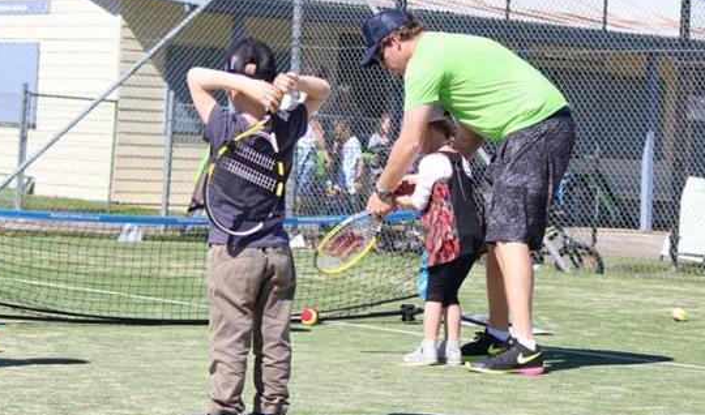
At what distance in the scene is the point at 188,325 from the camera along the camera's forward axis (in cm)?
1171

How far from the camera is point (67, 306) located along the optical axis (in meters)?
12.8

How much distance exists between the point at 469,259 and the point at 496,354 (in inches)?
21.6

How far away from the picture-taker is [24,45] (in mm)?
25834

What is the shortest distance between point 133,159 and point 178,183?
68cm

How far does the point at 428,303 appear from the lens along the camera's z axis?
32.1 feet

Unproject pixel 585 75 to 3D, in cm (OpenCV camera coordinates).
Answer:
(348, -198, 2638)

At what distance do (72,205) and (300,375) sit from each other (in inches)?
568

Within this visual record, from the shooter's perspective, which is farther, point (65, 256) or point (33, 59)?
point (33, 59)

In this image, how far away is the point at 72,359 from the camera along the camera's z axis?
951 cm

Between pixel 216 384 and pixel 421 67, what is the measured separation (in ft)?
8.14

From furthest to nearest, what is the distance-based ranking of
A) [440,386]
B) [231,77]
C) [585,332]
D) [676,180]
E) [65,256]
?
[676,180] → [65,256] → [585,332] → [440,386] → [231,77]

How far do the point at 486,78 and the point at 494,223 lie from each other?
2.55ft

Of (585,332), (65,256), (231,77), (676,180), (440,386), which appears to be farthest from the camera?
(676,180)

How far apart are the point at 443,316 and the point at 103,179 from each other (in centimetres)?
1417

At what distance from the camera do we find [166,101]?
942 inches

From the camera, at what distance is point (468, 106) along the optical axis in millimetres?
9125

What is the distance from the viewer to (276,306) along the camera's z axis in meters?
6.91

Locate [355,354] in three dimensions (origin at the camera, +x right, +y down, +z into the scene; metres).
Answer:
(0.02, 0.85, 10.21)

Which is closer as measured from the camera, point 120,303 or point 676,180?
point 120,303

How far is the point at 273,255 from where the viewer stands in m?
6.85

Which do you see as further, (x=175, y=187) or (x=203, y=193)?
(x=175, y=187)

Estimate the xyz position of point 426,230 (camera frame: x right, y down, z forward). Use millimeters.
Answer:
(412, 127, 9877)
